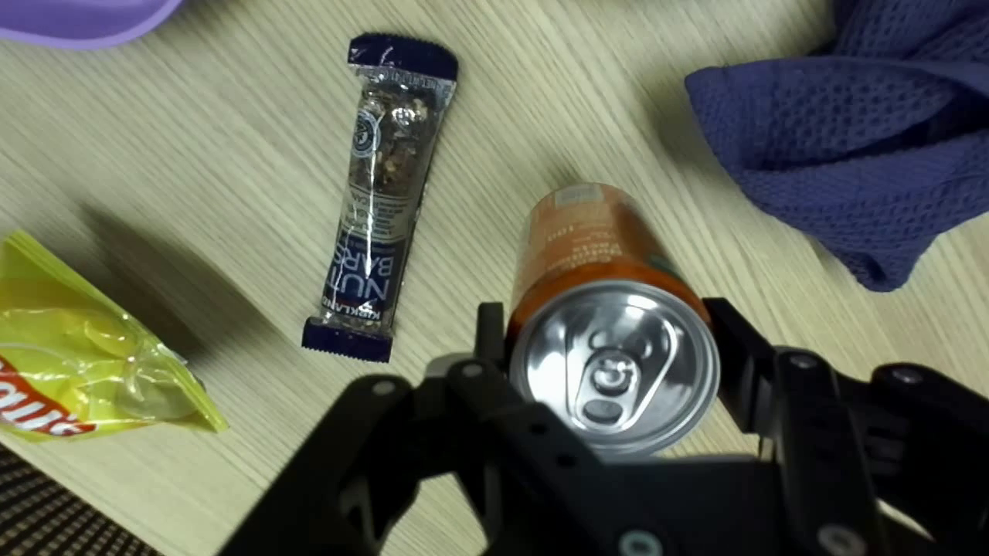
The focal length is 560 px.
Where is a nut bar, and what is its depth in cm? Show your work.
Position in the image: (382, 201)
Edge pixels: (355, 358), (407, 36)
Apparent size = √((407 − 355)² + (358 − 36)²) = 326 px
True size ≈ 15.8 cm
Distance from the camera = focal length × true size ÷ apparent size = 560 × 15.8 ÷ 326 = 27.1 cm
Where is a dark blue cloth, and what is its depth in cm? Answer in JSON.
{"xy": [842, 147], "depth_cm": 20.8}
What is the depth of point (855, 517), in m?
0.072
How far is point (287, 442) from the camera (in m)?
0.337
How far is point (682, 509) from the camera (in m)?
0.083
